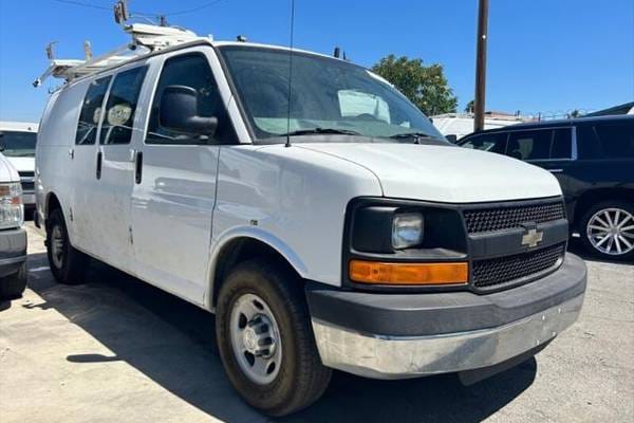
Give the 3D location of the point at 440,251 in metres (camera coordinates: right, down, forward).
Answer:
(0.56, 0.18, 2.45)

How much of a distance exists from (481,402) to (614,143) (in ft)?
17.4

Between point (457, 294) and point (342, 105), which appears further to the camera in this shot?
point (342, 105)

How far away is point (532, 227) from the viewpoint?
282 centimetres

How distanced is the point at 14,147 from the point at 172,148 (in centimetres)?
1038

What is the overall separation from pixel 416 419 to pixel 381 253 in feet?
3.71

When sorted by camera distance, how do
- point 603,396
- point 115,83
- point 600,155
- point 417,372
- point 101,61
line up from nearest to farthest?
point 417,372, point 603,396, point 115,83, point 101,61, point 600,155

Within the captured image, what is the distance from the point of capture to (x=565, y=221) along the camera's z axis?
10.7ft

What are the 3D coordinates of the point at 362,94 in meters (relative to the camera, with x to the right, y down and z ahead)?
(0.32, -0.81, 3.75)

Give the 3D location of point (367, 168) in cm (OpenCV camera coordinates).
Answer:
(23, -19, 245)

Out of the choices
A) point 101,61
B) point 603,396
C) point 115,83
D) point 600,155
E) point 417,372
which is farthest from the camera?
point 600,155

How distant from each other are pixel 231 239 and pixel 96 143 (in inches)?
89.8

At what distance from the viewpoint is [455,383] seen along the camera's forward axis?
3373 millimetres

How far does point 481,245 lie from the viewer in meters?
2.48

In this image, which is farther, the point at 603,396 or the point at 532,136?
the point at 532,136

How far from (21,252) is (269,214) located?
280cm

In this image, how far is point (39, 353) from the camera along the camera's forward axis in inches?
150

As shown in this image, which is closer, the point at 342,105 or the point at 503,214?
the point at 503,214

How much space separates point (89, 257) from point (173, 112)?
340 cm

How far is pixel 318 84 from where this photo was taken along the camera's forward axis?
3514 mm

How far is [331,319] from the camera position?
7.83 ft

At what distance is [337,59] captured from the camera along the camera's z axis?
4.07 m

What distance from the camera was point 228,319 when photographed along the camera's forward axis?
309 centimetres
